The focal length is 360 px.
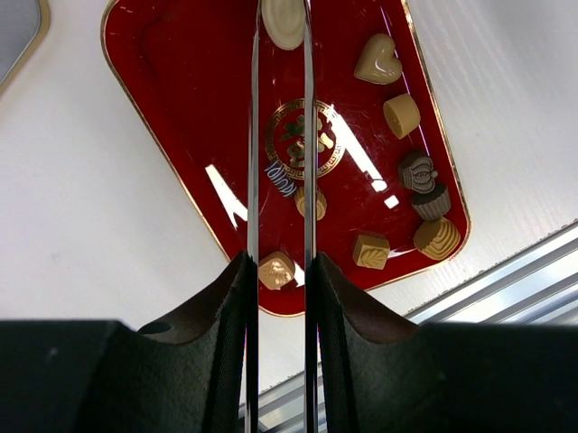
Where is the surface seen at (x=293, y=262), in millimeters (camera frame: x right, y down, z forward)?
(3, 35, 279)

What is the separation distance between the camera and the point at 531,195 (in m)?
0.253

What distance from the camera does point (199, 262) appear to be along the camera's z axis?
287mm

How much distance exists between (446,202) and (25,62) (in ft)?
0.964

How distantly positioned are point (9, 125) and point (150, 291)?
0.160m

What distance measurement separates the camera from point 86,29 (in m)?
0.220

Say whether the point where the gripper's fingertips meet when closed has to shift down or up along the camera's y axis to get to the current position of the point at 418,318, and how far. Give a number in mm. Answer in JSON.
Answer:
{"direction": "down", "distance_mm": 67}

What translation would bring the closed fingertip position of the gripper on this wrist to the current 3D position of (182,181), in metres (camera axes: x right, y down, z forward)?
(-0.069, -0.043, 0.091)

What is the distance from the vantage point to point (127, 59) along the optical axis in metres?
0.219

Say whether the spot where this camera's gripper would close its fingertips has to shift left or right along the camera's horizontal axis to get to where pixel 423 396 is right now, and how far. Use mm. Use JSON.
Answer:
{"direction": "right", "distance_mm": 17}

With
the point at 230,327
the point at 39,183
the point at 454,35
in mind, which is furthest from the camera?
the point at 39,183

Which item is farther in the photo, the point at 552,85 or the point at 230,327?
the point at 552,85

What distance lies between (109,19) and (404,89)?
0.590 ft

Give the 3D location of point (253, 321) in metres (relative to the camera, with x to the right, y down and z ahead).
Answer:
(-0.013, 0.036, 0.124)

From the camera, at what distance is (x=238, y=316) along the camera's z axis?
0.092 meters

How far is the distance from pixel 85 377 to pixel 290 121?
0.725 ft

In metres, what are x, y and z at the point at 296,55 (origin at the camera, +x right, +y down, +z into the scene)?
(0.004, -0.102, 0.220)

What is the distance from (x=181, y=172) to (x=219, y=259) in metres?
0.077

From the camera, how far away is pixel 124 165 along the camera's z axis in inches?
10.09

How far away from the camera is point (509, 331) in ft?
0.112

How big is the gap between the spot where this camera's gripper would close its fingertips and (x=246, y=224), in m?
0.125

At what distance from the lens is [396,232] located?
0.266 metres

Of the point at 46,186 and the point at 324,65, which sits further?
the point at 46,186

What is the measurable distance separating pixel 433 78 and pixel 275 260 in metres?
0.164

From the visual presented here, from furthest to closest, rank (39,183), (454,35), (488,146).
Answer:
1. (39,183)
2. (488,146)
3. (454,35)

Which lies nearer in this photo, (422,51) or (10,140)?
(422,51)

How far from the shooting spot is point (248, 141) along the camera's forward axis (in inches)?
9.56
